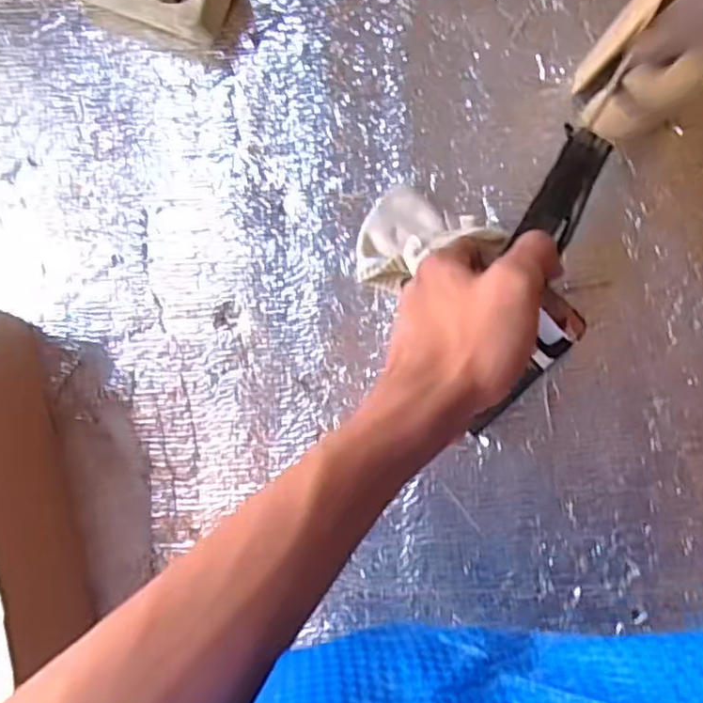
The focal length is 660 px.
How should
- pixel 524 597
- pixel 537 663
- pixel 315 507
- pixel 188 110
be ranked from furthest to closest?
pixel 188 110, pixel 524 597, pixel 315 507, pixel 537 663

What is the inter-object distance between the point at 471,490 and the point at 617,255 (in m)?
0.186

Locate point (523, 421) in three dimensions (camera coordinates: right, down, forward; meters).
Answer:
(0.113, 0.046, 0.427)

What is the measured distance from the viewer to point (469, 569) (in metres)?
0.421

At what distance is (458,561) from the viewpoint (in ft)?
1.385

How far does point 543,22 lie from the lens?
444 millimetres

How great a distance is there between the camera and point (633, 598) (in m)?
0.416

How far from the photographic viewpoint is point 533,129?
44.4 cm

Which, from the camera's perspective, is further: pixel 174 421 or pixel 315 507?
pixel 174 421

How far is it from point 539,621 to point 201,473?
9.24 inches

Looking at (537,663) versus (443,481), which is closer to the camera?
(537,663)

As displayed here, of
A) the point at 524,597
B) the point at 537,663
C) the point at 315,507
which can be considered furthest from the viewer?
the point at 524,597

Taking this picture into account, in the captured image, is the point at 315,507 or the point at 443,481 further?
the point at 443,481

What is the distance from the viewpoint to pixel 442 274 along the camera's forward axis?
32.0 centimetres

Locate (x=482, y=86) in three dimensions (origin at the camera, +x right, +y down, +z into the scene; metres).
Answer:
(0.092, -0.186, 0.447)

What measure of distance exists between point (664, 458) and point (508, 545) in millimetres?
117

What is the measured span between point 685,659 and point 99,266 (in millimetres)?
400

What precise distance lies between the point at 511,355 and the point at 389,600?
0.209 meters

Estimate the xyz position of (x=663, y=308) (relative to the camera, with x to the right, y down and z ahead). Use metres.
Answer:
(0.208, -0.029, 0.426)

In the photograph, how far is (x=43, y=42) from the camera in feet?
1.525

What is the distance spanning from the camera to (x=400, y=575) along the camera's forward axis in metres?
0.423

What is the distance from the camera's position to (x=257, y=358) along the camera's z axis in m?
0.438

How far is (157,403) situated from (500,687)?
0.970 feet
